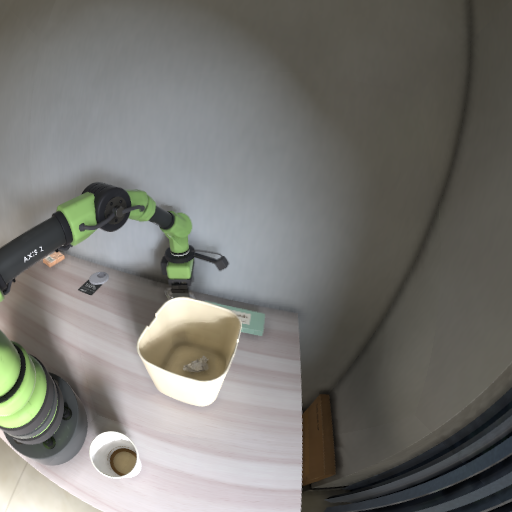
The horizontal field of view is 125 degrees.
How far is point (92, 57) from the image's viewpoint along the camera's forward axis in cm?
36.5

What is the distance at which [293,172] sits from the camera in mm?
494

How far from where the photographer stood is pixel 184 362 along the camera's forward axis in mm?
448

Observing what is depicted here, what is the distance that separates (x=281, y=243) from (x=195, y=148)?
307mm

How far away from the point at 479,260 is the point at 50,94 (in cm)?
121.0

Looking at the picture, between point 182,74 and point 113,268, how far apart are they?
60.5 centimetres

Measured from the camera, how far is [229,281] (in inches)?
25.38

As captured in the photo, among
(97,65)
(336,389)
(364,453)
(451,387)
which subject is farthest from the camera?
(336,389)

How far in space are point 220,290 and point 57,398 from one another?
50.0 centimetres

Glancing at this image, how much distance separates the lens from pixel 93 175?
531mm

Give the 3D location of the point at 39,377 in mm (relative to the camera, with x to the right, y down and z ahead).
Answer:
(-305, 171, 198)

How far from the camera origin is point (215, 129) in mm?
463

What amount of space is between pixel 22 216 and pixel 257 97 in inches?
39.58

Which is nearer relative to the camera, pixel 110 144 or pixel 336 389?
pixel 110 144

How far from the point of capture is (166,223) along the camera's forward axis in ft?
1.40

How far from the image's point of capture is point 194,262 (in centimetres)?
59.1

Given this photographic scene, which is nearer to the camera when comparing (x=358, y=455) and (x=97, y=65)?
(x=97, y=65)

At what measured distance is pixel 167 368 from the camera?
0.42 metres

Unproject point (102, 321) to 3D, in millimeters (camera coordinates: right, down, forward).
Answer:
(-379, 162, 481)

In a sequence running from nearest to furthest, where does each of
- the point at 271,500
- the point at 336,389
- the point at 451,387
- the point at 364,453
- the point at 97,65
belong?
the point at 271,500
the point at 451,387
the point at 97,65
the point at 364,453
the point at 336,389

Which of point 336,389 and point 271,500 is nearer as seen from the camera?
point 271,500

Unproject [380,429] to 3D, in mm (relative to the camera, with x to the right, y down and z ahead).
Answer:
(346, 482, 464)

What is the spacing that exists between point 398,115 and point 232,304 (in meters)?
0.65
